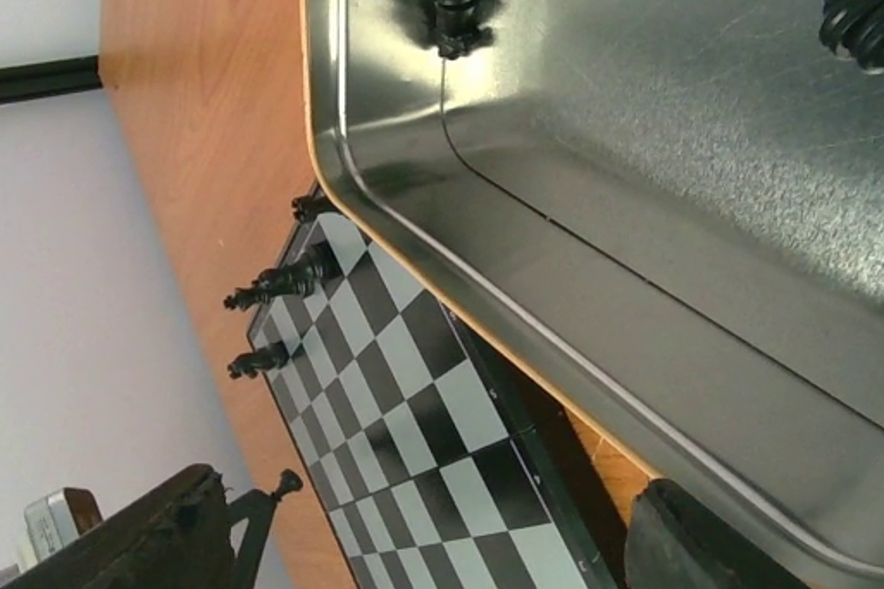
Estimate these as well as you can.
Q: What lateral correction lines the TCP up with the black chessman @ (298,278) (centimetres)?
A: left 6.6 centimeters
Q: Find the depth of the black chessman @ (298,278). (in centimetres)
A: about 32.6 centimeters
